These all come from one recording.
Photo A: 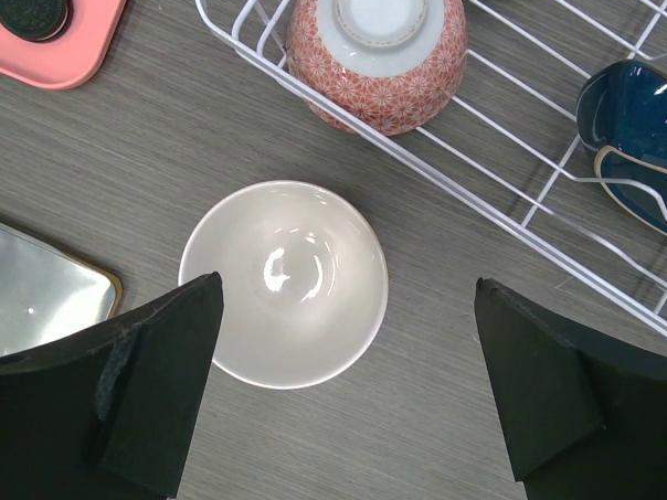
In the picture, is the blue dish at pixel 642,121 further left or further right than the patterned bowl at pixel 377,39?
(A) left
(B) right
B
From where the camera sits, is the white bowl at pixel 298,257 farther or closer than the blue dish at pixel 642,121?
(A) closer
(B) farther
B
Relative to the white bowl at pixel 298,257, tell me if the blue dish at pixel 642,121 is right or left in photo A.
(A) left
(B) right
B
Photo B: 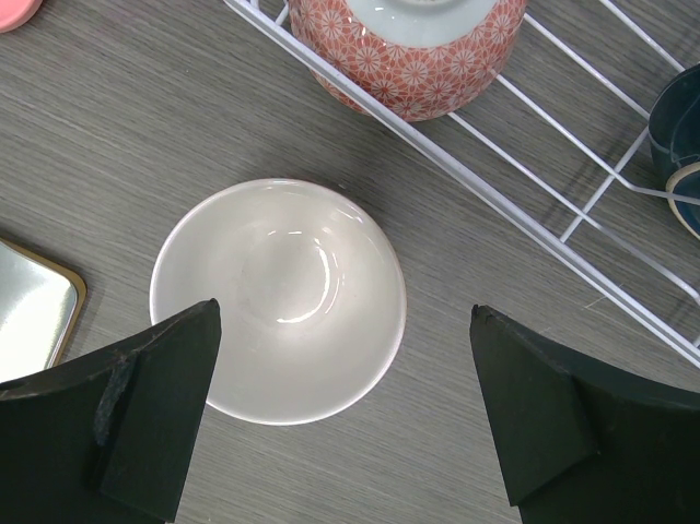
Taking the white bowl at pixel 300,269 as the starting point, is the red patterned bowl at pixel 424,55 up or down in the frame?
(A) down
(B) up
B
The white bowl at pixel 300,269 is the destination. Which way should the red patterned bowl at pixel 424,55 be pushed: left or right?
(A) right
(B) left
B
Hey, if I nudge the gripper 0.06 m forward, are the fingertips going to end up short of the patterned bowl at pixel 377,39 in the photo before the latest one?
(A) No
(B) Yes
B
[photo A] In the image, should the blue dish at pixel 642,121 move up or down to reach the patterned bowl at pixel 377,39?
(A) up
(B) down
A
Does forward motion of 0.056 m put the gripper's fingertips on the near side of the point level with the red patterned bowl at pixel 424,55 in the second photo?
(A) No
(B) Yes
B
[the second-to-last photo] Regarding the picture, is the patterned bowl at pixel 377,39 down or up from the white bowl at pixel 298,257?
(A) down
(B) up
B
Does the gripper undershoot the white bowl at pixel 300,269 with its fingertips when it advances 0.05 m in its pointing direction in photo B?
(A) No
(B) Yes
B
